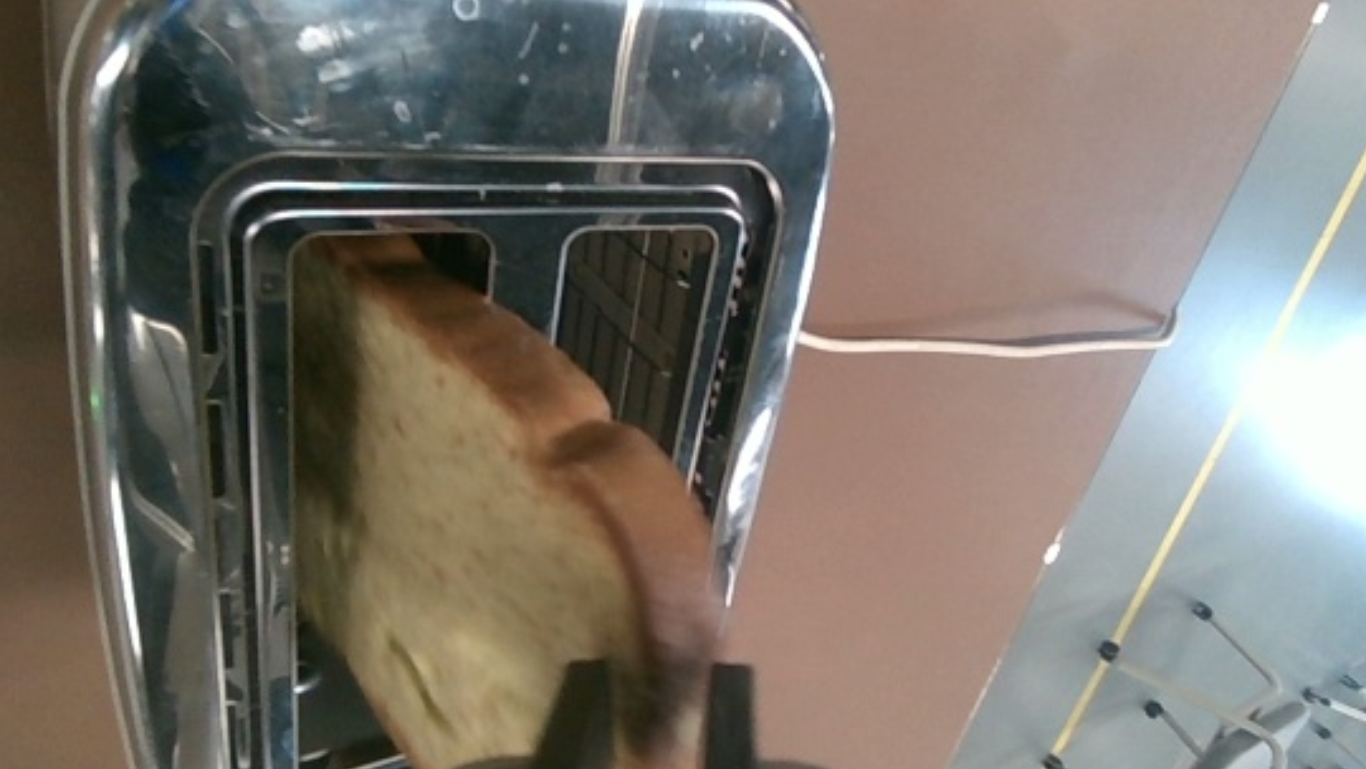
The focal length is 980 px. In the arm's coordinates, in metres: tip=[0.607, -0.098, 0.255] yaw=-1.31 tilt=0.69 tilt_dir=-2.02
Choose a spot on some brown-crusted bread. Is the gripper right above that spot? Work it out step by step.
Brown-crusted bread: pixel (484, 527)
Where the gripper would land: (317, 222)
Error right in the picture: about -0.015 m (as if seen from straight overhead; perspective puts the point's pixel right of the landing spot)
Error up in the picture: about 0.024 m (as if seen from straight overhead; perspective puts the point's pixel below the landing spot)
Picture right, in the arm's axes = (cos(yaw), sin(yaw)) = (cos(-1.31), sin(-1.31)) = (0.258, -0.966)
Picture up, in the arm's axes = (-sin(yaw), cos(yaw)) = (0.966, 0.258)
Move = error right * picture right + error up * picture up = -0.015 * (0.258, -0.966) + 0.024 * (0.966, 0.258) = (0.019, 0.021) m
Target = tip + move = (0.607, -0.098) + (0.019, 0.021) = (0.626, -0.077) m
Length of the move = sqrt(0.019^2 + 0.021^2) = 0.028 m
Lined up (within 0.02 m)? 0.028 >= 0.02, so no
